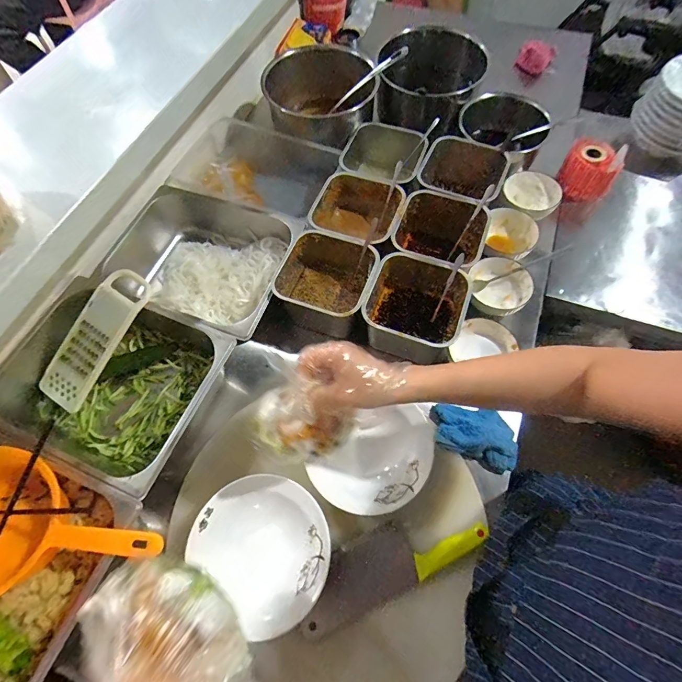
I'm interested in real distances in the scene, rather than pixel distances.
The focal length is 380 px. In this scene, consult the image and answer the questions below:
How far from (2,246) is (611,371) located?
72.9 cm

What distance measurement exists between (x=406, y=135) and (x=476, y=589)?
822mm

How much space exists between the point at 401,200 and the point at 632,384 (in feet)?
1.751

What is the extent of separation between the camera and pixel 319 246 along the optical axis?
0.708 m

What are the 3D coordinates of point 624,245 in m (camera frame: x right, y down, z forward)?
(0.606, -0.204, 0.805)

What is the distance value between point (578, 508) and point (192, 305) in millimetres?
660

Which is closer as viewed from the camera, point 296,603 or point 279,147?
point 296,603

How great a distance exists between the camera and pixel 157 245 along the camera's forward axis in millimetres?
800

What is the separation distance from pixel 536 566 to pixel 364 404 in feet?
0.898

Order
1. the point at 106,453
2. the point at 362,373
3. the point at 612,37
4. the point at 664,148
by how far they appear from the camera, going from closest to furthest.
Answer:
the point at 362,373
the point at 106,453
the point at 664,148
the point at 612,37

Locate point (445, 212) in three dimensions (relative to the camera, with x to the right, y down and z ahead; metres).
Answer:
(0.205, -0.252, 0.735)

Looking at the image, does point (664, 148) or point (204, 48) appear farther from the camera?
point (204, 48)

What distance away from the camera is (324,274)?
0.751 metres

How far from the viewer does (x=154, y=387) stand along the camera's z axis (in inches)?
26.31

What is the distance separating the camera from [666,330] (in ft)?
2.342

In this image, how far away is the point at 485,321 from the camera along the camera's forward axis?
65.1 cm

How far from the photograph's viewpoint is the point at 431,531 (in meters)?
0.554

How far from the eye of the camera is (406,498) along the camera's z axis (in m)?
0.527

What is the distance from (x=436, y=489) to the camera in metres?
0.577

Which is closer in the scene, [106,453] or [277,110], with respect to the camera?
[106,453]

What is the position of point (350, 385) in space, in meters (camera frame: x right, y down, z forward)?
(0.011, 0.048, 0.410)

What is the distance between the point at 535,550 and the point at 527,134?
0.814m

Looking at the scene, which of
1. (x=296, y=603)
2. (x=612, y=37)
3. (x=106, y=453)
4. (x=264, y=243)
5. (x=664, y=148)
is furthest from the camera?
(x=612, y=37)
